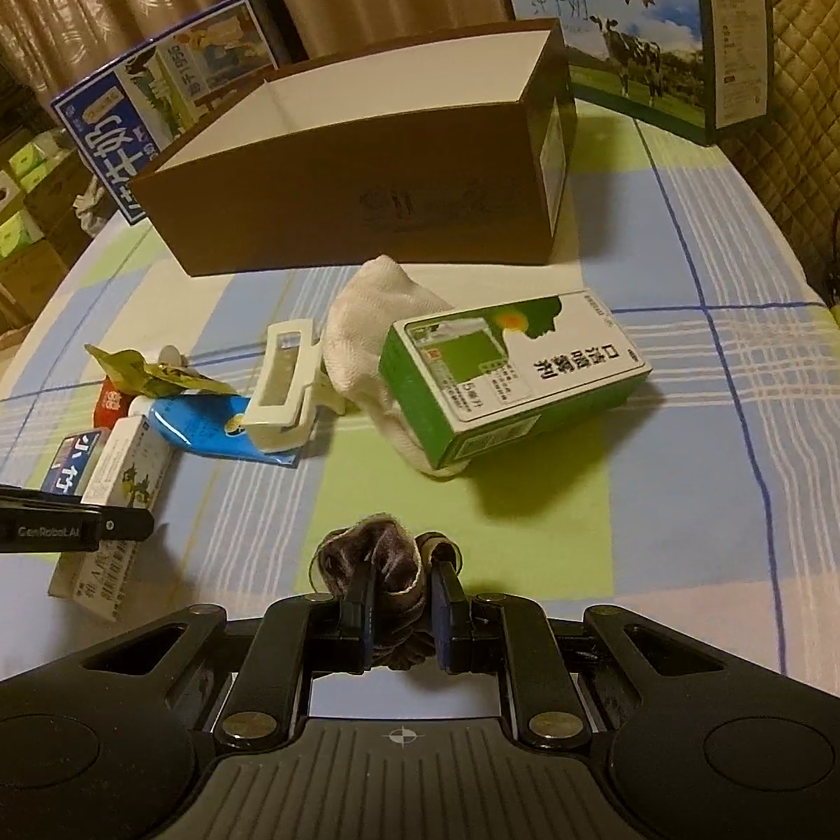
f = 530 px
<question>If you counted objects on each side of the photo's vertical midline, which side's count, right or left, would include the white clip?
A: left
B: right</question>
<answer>A</answer>
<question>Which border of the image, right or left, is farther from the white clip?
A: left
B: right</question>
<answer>B</answer>
